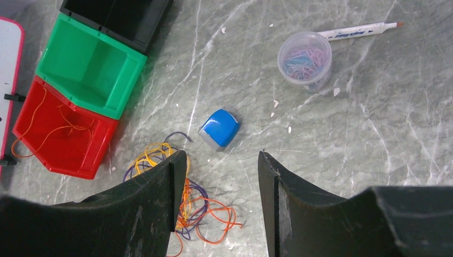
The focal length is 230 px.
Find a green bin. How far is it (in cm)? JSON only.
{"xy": [92, 67], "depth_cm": 47.7}
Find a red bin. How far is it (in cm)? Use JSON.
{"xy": [74, 130], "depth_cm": 48.1}
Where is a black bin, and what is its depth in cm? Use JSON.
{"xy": [127, 20], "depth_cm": 45.1}
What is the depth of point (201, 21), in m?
0.38
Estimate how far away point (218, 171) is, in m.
0.35
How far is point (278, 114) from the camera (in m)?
0.32
